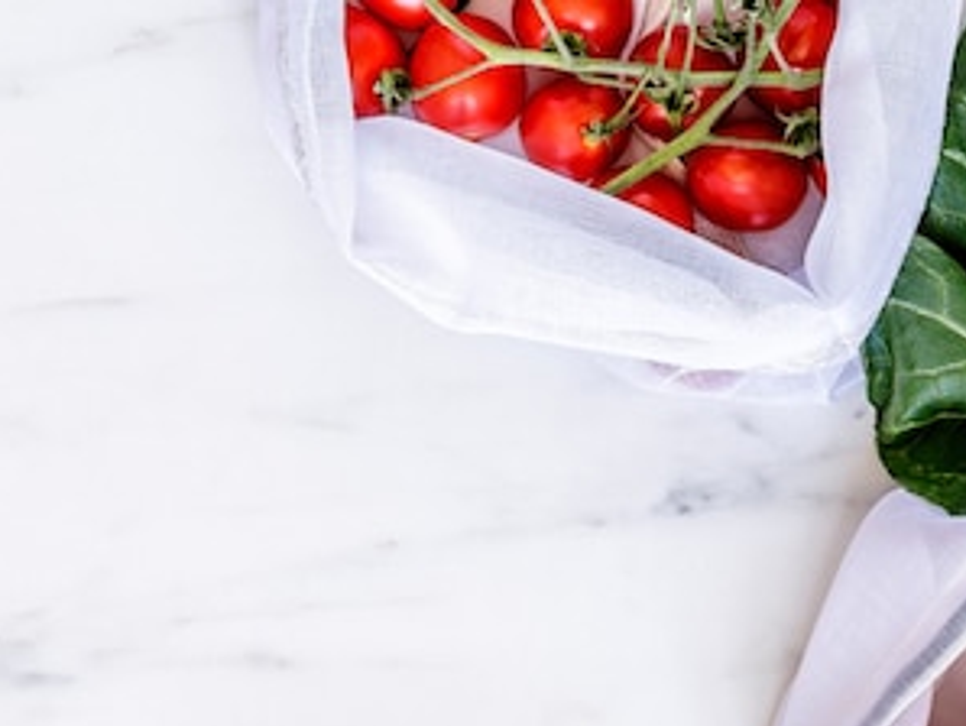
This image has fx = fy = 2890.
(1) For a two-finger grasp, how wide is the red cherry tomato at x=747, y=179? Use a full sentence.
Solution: The estimated width of the red cherry tomato at x=747, y=179 is 3.1 cm.
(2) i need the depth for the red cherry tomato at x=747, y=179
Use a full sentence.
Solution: The distance between the lens and the red cherry tomato at x=747, y=179 is 81.9 cm.
